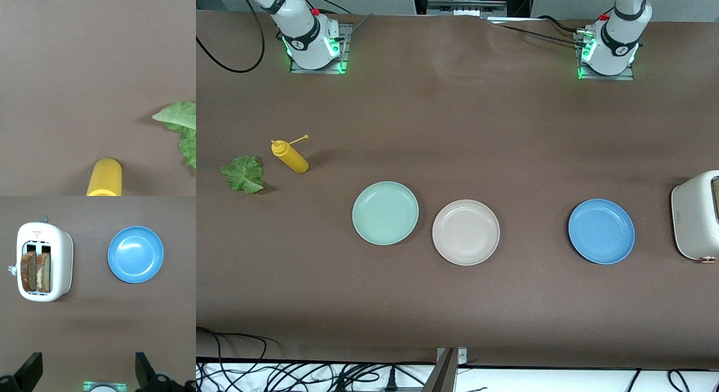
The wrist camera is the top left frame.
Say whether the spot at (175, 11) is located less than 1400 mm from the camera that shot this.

Yes

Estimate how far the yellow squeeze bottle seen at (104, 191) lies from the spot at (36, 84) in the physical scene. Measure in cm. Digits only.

21.7

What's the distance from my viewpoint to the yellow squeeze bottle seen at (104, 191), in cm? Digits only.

45.7

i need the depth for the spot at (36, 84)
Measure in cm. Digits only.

58.4

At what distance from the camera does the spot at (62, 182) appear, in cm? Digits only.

60.7

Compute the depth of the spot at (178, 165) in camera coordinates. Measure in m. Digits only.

0.584

